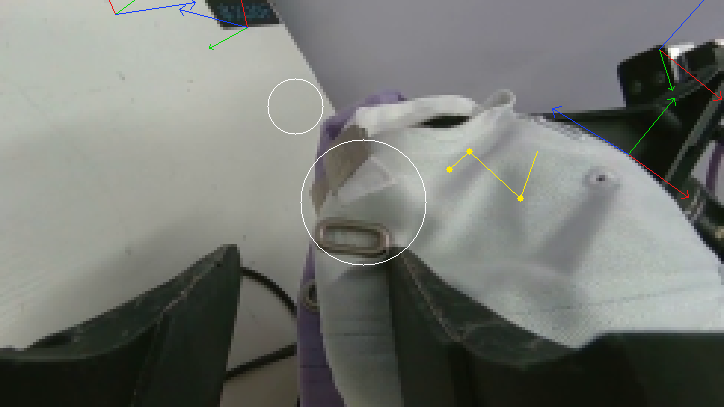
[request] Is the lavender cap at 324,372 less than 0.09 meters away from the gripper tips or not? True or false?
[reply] true
